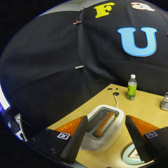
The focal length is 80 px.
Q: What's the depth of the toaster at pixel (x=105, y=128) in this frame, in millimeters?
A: Close to 163 millimeters.
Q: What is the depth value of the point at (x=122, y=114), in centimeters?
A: 21.1 centimeters, roughly.
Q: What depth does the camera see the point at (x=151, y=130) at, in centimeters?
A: 5.2 centimeters.
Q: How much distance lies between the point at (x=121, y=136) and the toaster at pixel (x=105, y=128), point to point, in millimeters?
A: Somewhere around 217 millimeters.
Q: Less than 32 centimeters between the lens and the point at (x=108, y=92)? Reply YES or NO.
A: NO
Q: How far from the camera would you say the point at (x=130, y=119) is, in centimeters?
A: Estimated at 10.1 centimeters.
